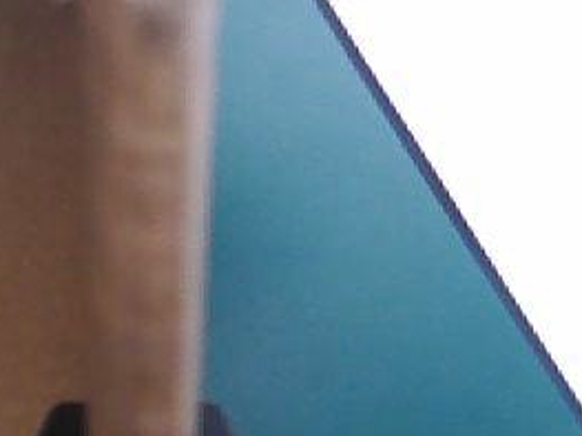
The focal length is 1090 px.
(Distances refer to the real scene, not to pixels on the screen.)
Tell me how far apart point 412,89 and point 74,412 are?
13.0 cm

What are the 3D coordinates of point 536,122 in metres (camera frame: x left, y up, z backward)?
(-0.049, 0.019, -0.231)

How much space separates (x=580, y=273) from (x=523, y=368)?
0.075 ft

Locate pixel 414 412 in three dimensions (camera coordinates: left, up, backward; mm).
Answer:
(-25, -40, -235)

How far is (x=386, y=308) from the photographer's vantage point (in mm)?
231

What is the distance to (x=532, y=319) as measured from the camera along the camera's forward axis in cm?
23.7

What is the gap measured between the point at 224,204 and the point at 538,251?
0.215 ft

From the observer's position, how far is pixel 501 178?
23.2 centimetres

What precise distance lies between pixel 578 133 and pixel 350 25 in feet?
0.17

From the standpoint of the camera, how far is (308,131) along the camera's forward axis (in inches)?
8.75

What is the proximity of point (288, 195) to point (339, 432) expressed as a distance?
0.05m

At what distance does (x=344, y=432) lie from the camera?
233 mm

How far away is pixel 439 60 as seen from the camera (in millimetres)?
226

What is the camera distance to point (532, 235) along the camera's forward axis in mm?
235

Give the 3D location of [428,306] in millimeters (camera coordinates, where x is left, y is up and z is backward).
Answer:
(-28, -18, -233)

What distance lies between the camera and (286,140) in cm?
22.1

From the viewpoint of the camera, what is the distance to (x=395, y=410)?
235 millimetres
